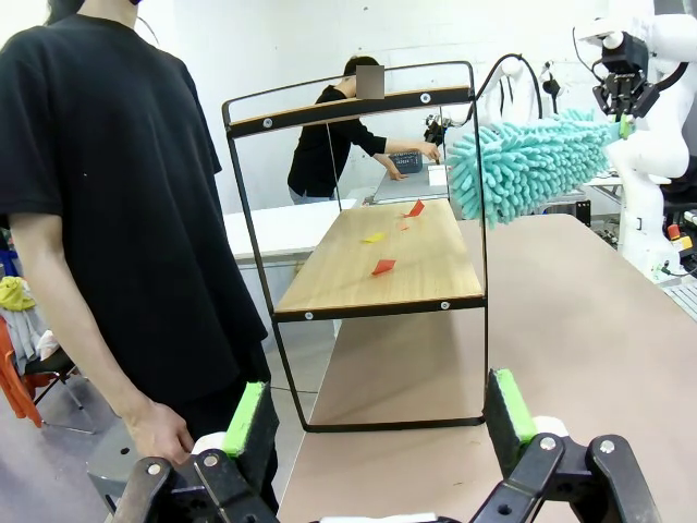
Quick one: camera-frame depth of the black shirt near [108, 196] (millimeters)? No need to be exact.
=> About 382 millimetres.
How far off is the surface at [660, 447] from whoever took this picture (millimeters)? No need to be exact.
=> About 288 millimetres.
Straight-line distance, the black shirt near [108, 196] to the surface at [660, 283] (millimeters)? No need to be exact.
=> About 1174 millimetres.
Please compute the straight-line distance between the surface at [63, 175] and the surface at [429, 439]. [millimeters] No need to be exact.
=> About 494 millimetres.
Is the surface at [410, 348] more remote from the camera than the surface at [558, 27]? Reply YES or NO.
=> NO.
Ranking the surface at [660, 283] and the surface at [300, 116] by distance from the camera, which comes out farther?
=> The surface at [660, 283].
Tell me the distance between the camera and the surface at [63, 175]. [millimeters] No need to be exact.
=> About 345 millimetres.
